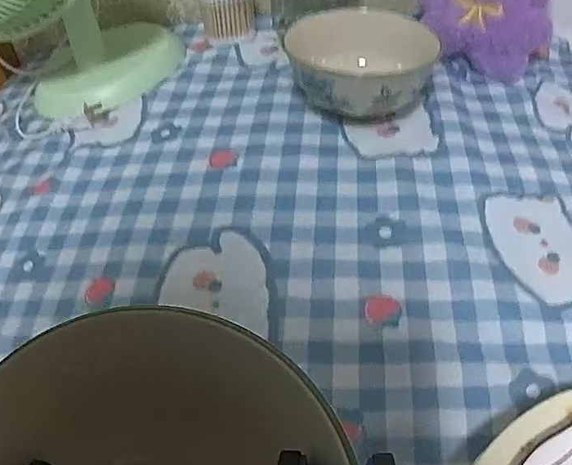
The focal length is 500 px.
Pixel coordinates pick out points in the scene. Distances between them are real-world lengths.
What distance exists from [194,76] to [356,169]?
0.214 m

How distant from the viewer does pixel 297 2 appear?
46.6 centimetres

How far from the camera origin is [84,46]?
19.09 inches

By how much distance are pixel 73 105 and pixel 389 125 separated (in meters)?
0.309

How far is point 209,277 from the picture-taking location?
32.5 cm

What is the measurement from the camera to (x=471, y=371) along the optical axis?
0.263 meters

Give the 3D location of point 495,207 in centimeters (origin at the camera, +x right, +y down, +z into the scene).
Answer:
(15.1, -2.3, 34.7)

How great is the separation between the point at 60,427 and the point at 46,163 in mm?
350

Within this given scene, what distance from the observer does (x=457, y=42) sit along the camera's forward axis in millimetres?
456

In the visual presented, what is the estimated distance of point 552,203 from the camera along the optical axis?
34.8 cm

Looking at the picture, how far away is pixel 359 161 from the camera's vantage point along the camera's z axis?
387 millimetres

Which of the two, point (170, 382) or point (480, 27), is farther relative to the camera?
point (480, 27)

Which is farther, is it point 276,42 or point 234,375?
point 276,42

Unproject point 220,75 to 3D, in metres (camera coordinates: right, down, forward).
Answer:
(-0.067, -0.160, 0.490)

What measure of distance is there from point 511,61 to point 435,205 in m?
0.212

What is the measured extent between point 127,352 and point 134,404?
1.9 cm

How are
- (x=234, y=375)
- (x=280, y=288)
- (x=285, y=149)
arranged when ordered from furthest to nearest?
(x=285, y=149) > (x=280, y=288) > (x=234, y=375)

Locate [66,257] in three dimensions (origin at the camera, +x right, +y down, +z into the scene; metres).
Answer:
(-0.163, 0.012, 0.351)

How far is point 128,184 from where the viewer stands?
39.6 cm

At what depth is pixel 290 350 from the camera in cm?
28.4

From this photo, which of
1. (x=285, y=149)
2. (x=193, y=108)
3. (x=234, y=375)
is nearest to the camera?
(x=234, y=375)

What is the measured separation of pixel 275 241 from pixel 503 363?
0.166 m

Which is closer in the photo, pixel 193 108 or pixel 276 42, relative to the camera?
pixel 193 108
